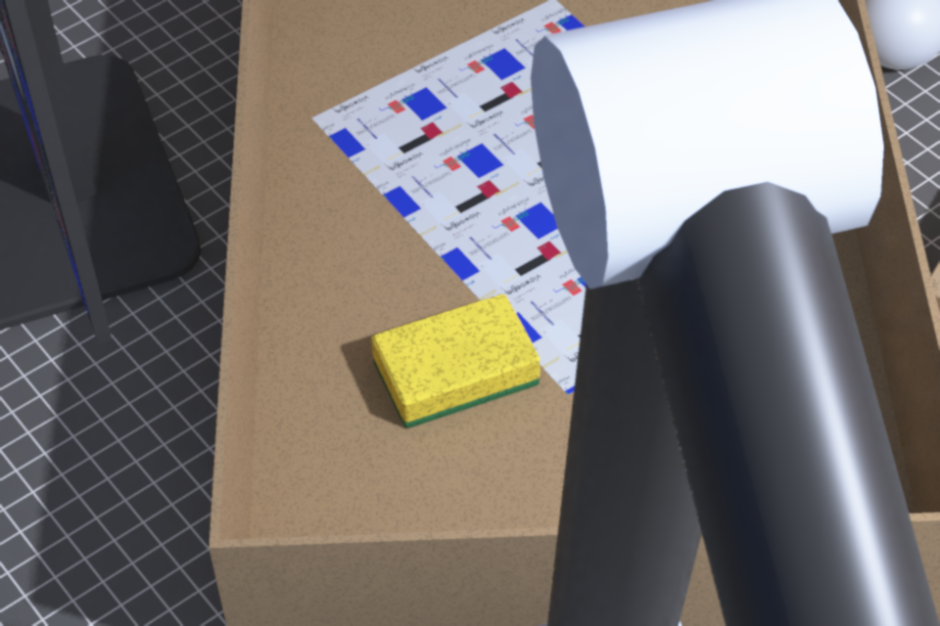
Say the depth of point (334, 65). Roughly is fine. Say it as you would aloud.
One hundred thirty-nine centimetres.
What distance separates the sponge at (455, 360) from the camera? Roughly is fine. Say it as you would aloud.
One hundred eighteen centimetres.
Measured from the camera, is point (868, 50) farther than point (575, 486)? Answer yes or no.
Yes.
Out of point (816, 255) and point (470, 123), which is closer in?
Point (816, 255).
Compute the depth of point (279, 262) in camera coordinates. Roughly is fine. Say it as you would aloud.
One hundred twenty-seven centimetres.
Give the depth of point (388, 201) relative to the camera. Roughly is fine. Say it as you would aloud.
One hundred thirty centimetres.
Measure point (279, 262) to the sponge at (455, 360), straight line. Roughly is fine. Say it as you would aloud.
Sixteen centimetres.
